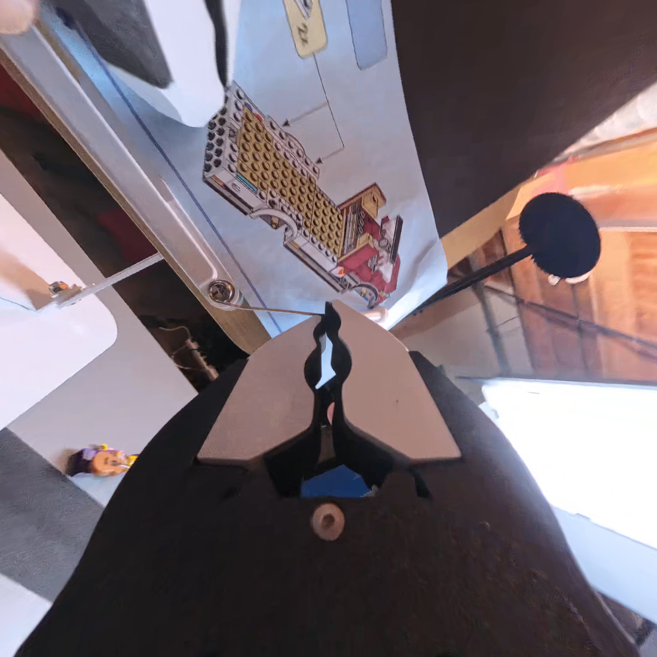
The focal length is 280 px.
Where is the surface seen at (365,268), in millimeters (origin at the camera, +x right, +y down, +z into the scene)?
(22, -35, 161)

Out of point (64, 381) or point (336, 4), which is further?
point (64, 381)

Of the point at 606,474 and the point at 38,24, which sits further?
the point at 606,474

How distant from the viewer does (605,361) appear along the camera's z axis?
10.698 ft

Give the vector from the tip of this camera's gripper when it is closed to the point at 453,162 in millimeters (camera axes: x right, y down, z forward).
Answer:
(74, -90, 19)

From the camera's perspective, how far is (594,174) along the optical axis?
1982mm

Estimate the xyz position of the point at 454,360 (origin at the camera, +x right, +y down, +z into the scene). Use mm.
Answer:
(2267, 569, 4957)

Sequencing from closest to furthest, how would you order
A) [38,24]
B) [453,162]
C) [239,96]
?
[38,24] < [239,96] < [453,162]

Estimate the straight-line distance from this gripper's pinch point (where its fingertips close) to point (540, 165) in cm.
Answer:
19.0

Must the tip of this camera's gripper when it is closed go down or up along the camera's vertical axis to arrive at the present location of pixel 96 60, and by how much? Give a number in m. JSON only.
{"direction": "up", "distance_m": 0.077}

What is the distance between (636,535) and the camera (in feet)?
1.07

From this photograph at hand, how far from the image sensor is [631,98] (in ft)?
0.69

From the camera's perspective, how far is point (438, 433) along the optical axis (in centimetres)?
6.9

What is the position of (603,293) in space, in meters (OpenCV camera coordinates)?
(2.771, -0.357, 2.782)

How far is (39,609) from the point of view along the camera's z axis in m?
0.14

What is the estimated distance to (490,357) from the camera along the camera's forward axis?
15.896 ft

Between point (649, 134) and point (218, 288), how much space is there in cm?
266.3

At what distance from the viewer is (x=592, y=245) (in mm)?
1094

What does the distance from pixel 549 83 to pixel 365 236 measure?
6.17 inches

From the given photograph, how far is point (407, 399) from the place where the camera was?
7.9 centimetres

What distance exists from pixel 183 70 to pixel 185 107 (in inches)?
0.53

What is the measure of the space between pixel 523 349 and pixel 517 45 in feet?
17.89

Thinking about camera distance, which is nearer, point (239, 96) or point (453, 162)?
point (239, 96)

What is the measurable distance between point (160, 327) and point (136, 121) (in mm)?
1564

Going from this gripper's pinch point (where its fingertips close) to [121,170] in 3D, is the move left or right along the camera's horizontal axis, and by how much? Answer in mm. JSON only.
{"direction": "left", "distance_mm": 72}

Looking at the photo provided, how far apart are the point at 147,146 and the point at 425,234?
0.474ft

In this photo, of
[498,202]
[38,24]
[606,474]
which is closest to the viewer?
[38,24]
